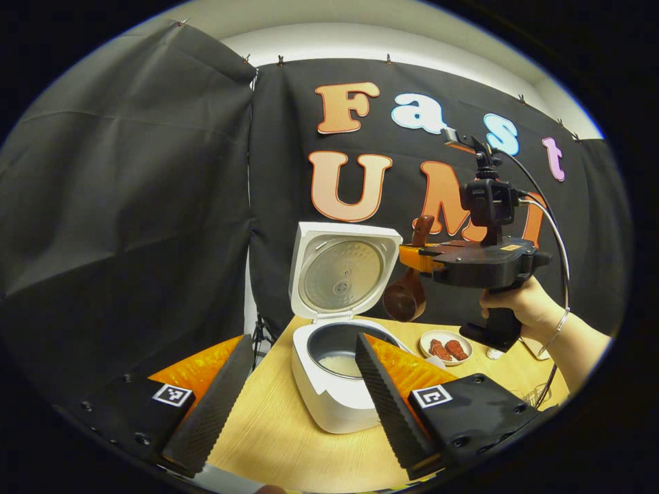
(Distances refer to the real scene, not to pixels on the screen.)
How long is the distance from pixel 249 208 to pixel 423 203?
2.431 ft

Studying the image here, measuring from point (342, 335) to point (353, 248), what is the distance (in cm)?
25.4

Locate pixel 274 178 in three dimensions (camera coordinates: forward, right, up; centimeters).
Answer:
(89.2, -23.1, 33.9)

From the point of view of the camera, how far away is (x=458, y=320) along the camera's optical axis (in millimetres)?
826

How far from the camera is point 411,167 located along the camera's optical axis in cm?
74.4

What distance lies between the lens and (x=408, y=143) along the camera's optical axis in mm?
729

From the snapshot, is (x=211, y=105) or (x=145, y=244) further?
(x=211, y=105)

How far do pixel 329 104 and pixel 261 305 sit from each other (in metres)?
1.124

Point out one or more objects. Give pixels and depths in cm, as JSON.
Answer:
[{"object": "white rice cooker", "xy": [331, 405], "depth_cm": 25.2}, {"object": "inner pot", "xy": [337, 363], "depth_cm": 47.9}]

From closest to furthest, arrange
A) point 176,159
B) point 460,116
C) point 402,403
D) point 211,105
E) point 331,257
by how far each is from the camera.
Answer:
point 402,403
point 331,257
point 176,159
point 211,105
point 460,116

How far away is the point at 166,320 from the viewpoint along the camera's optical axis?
20.16 inches

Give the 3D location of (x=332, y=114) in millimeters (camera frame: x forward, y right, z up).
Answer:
(763, 30, 625)

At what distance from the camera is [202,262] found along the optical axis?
2.227 feet

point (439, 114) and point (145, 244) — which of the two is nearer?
point (145, 244)

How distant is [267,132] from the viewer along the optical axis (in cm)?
83.7

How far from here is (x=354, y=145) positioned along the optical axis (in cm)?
77.8

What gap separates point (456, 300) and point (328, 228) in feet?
2.482

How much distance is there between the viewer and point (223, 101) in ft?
2.011
